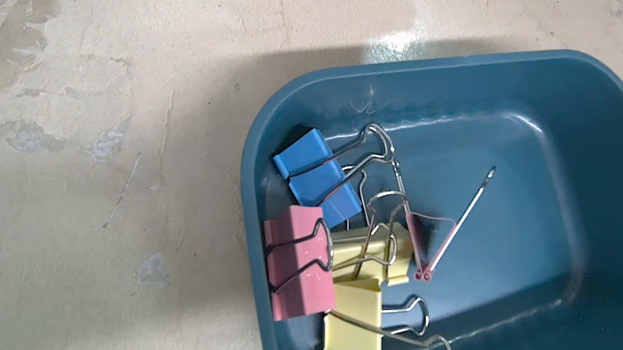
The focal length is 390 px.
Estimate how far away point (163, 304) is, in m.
0.202
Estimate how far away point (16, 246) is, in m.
0.190
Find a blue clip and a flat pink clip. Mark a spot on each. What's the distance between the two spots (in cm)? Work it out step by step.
Blue clip: pixel (317, 176), depth ~ 21.7 cm
Flat pink clip: pixel (300, 263), depth ~ 19.0 cm
Offset across the image ~ 3.9 cm
Depth offset = 21.7 - 19.0 = 2.7 cm
Total distance = sqrt(offset across the image**2 + depth offset**2) = sqrt(3.9**2 + 2.7**2) = 4.7 cm
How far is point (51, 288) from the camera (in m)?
0.190
